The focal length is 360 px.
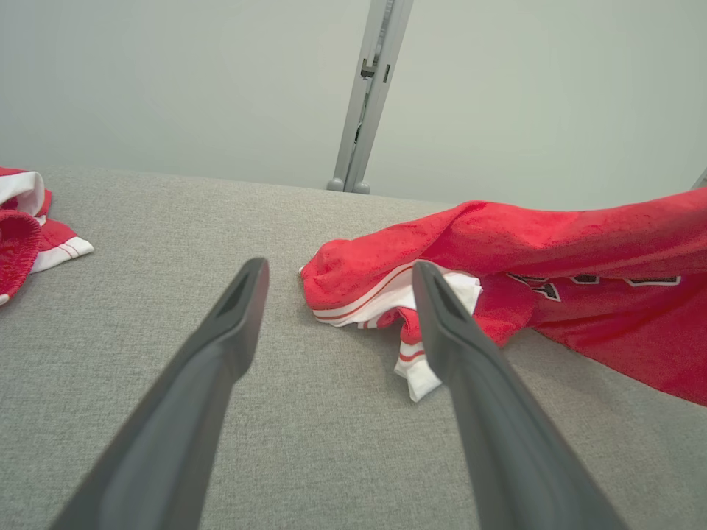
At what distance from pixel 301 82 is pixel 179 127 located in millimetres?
266

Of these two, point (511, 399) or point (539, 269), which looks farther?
point (539, 269)

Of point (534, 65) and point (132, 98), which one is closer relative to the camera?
point (132, 98)

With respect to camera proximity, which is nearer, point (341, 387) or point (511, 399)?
point (511, 399)

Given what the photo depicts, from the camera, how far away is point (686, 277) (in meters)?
0.254

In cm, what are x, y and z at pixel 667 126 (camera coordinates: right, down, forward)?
(79.1, -35.0, 91.0)

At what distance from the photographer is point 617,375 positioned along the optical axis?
32.0cm

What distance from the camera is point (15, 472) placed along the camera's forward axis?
0.516 feet

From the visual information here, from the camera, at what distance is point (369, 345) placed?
272mm

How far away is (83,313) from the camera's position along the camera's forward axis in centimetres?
22.9

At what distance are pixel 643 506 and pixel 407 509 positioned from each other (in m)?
0.169

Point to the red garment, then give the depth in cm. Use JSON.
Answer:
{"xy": [602, 238], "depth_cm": 23.7}

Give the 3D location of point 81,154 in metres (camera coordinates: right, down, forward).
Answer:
(-0.562, -0.229, 0.682)

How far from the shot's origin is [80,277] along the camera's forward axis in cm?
25.1

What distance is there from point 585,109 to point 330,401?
95.2cm

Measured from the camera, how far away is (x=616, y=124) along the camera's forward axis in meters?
0.885

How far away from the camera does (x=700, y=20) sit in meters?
0.768

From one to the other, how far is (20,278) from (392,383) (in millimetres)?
265
